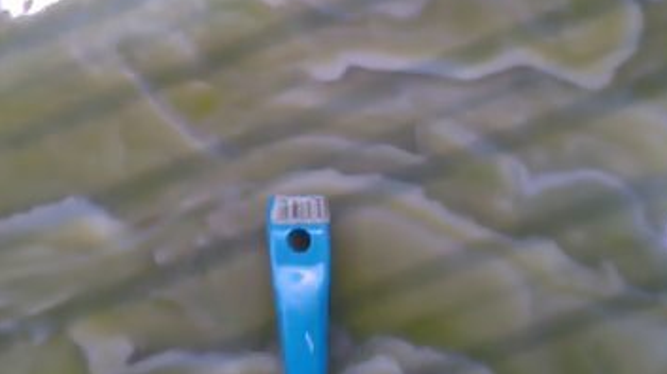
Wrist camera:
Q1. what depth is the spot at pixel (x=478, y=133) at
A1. 36.3 centimeters.

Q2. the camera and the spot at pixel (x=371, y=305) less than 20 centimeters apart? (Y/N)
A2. N.

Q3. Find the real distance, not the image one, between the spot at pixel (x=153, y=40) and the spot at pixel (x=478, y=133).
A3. 14.6 centimeters.

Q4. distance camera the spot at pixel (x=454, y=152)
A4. 36.3 centimeters.

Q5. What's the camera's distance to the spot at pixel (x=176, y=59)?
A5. 37.0 centimeters.

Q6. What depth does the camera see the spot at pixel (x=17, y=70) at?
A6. 37.3 centimeters.

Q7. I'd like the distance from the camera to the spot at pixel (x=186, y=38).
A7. 37.1 centimeters.

